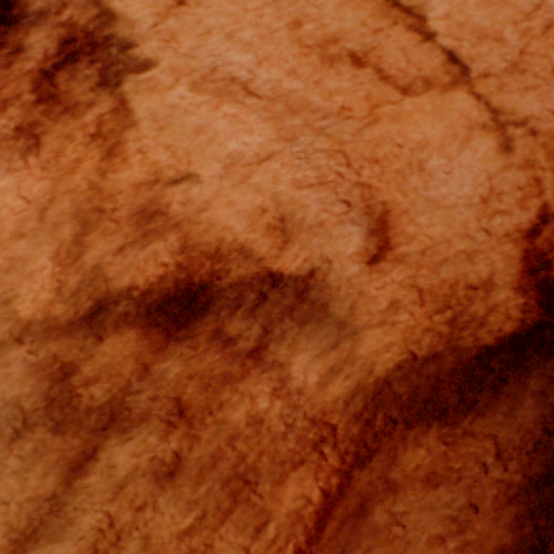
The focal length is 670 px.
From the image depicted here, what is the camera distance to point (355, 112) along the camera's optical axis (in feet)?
14.5

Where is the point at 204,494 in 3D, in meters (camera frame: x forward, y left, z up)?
(4.27, 0.46, -1.40)

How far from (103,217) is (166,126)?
710 millimetres

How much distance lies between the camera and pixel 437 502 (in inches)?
167

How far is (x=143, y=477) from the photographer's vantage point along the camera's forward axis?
4.31 metres

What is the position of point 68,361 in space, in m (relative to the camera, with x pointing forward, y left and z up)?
(4.60, 1.43, -0.59)

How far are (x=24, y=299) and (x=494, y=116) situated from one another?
3323 millimetres

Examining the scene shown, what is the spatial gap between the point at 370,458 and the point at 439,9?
3083mm

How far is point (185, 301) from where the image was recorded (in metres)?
4.36

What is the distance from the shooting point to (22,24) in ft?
15.5

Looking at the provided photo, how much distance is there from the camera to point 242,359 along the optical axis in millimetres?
4315

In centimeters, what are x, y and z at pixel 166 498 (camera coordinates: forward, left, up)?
(427, 70, -142)

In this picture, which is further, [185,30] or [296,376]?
[185,30]

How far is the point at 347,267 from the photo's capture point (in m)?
4.26

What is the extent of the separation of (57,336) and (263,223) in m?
1.60

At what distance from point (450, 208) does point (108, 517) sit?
2.96m

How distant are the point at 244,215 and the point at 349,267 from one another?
740mm

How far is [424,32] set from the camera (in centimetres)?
463

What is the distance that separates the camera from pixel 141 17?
475cm

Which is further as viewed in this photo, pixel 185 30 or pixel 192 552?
pixel 185 30

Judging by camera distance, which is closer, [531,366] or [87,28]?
[531,366]
